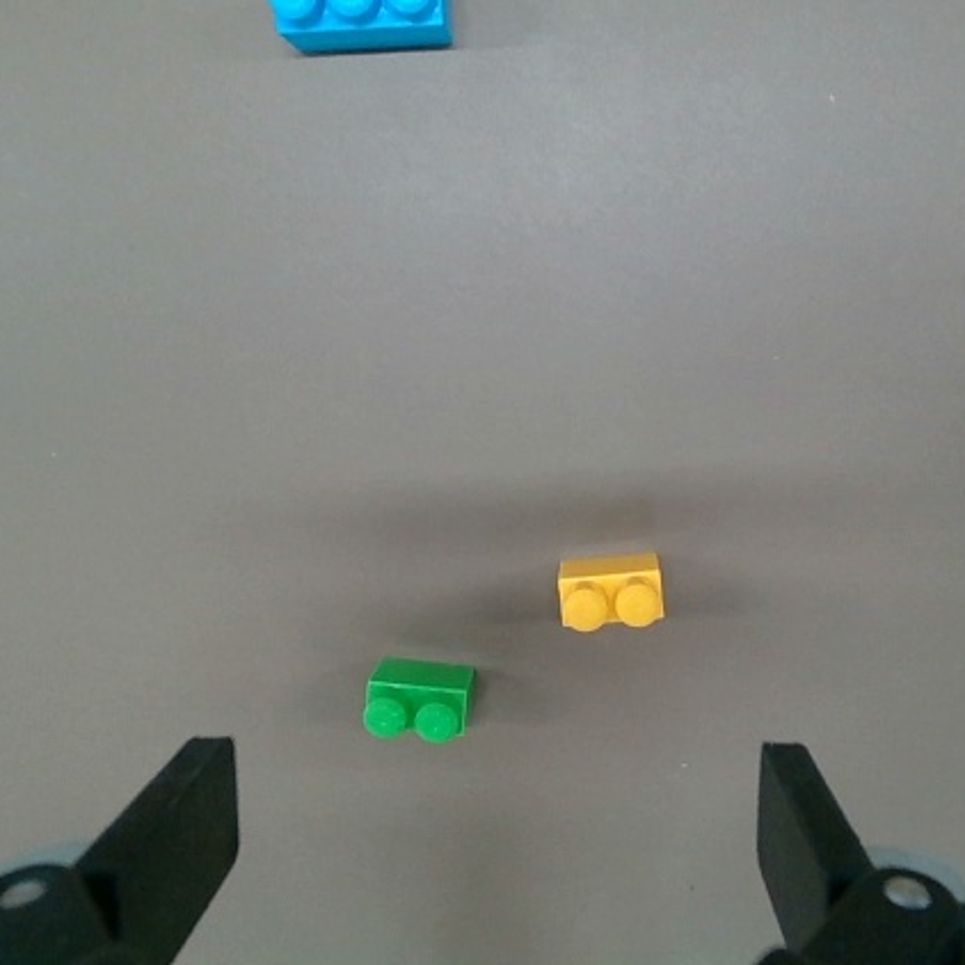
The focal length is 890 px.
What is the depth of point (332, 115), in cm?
52.2
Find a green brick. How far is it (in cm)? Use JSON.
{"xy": [421, 696], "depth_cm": 53.3}
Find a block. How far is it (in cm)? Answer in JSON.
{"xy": [346, 10], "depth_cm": 47.5}
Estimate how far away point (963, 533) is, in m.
0.561
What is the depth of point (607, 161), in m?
0.523
